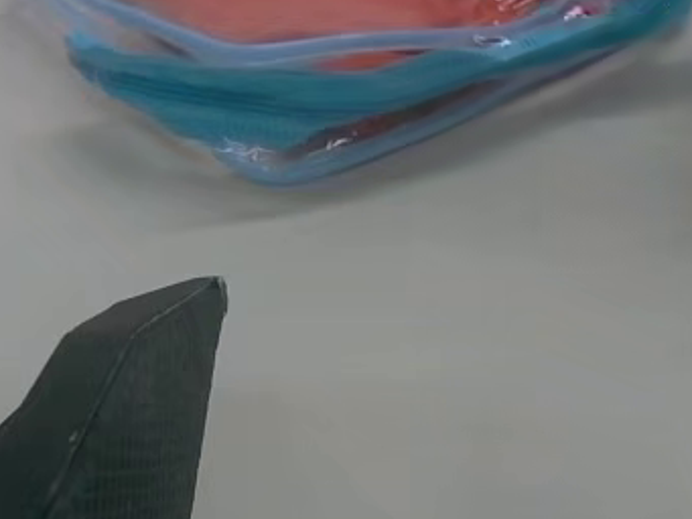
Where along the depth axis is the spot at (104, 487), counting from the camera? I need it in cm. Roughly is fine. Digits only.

7

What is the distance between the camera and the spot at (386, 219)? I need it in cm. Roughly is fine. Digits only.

23

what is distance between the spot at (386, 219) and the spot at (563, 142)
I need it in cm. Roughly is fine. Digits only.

7

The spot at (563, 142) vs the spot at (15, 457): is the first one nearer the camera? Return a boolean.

false

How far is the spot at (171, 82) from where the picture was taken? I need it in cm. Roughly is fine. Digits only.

23

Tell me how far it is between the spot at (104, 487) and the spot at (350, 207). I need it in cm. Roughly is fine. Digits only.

17

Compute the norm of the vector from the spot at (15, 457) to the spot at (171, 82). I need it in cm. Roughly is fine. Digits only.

18

